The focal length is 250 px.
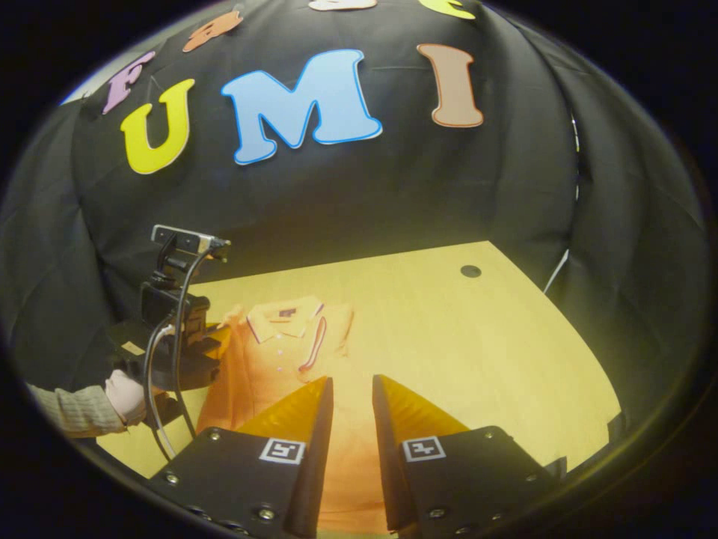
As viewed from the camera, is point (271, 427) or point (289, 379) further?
point (289, 379)

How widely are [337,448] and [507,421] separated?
0.241 metres

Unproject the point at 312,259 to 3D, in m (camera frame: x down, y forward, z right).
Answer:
(-0.033, 0.677, -0.134)

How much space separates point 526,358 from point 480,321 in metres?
0.128

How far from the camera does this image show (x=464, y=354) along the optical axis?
35.4 cm

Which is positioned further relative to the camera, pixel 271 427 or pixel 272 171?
pixel 272 171

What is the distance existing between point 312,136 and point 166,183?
0.421 metres

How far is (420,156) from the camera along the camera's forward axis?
0.509 metres

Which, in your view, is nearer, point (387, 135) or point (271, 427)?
point (271, 427)

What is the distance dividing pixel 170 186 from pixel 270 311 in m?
0.480

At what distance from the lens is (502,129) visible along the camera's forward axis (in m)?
0.452

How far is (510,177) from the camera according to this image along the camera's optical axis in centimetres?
52.7

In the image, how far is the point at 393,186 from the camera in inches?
22.00

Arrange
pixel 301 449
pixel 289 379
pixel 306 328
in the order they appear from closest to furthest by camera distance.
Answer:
1. pixel 301 449
2. pixel 289 379
3. pixel 306 328

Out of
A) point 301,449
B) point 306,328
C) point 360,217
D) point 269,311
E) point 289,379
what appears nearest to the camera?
point 301,449

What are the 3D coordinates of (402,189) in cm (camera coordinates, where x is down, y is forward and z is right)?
(-22.9, 56.5, 10.9)

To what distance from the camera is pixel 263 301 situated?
1.853 ft

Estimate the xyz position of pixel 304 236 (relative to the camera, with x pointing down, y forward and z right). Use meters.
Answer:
(-0.100, 0.628, -0.145)

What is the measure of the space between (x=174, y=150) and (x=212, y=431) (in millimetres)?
686

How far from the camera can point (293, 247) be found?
645mm

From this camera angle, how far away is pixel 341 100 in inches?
15.98

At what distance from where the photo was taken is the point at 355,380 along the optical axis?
1.100 ft

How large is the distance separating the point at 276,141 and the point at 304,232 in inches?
11.05
